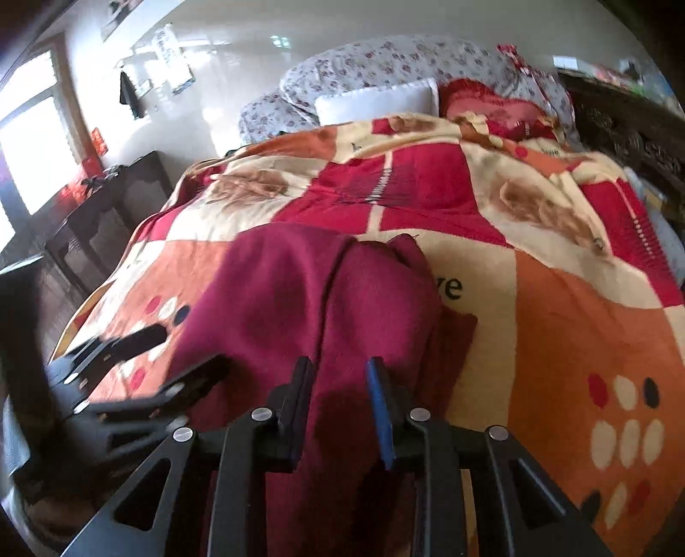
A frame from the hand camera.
If I'm looking through this camera, how far away is the surface at (358, 338), in millimetres? Roughly is fine. Format: JSON -> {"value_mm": 141}
the depth at the surface at (554, 253), in millimetres? Roughly is fine. Format: JSON -> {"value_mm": 185}
How far is the surface at (136, 307) from where the picture was taken, in millimetres? Roughly is fine. Format: JSON -> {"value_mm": 325}
Estimate the distance from the camera to the surface at (447, 89). Give it in millimetres. Roughly is fine. Format: JSON -> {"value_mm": 595}
Which lies at the greater depth: the surface at (432, 121) or the surface at (246, 417)? Format: JSON -> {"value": "surface at (432, 121)"}
